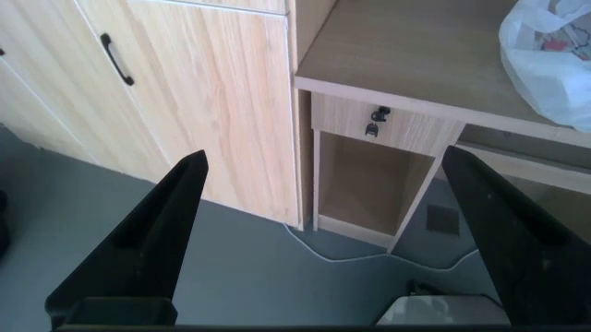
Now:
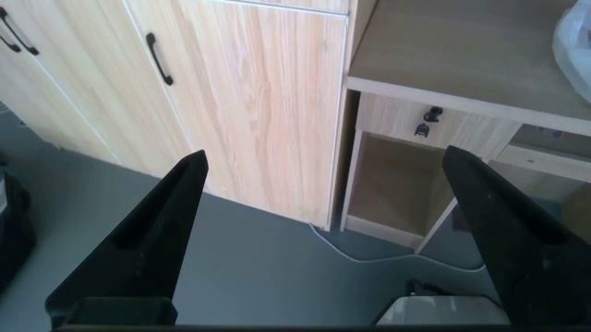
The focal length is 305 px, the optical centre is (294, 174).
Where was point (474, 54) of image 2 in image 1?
[424, 54]
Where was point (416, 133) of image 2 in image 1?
[367, 132]
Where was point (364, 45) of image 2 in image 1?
[316, 45]
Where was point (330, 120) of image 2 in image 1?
[285, 120]
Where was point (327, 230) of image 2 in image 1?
[301, 229]
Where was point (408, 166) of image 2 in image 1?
[382, 166]
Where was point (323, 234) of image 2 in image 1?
[297, 234]
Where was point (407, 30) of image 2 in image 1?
[362, 31]
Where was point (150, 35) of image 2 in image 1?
[105, 36]
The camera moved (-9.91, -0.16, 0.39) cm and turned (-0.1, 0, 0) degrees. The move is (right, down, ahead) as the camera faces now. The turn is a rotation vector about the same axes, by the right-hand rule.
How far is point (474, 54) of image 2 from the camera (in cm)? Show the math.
Same point in image 1: (424, 54)
Lens distortion: small
Corrected for the turn = (424, 54) rotated by (0.1, 0, 0) degrees = (424, 53)
Shift in x = 424 - 474 = -50 px
Pixels from centre = 424 - 294 = 130 px
Depth = (focal length * move right - pixels from centre * move ahead) / shift = (305 * (-9.91) - 130 * 0.39) / (-50) = (-3022.55 - 50.7) / (-50) = -3073.25 / (-50) = 61.5 cm
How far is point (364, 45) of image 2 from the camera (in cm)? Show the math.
Same point in image 1: (316, 45)
Lens distortion: small
Corrected for the turn = (316, 45) rotated by (0.1, 0, 0) degrees = (316, 44)
Shift in x = 316 - 364 = -48 px
Pixels from centre = 316 - 294 = 22 px
Depth = (focal length * move right - pixels from centre * move ahead) / shift = (305 * (-9.91) - 22 * 0.39) / (-48) = (-3022.55 - 8.58) / (-48) = -3031.13 / (-48) = 63.1 cm
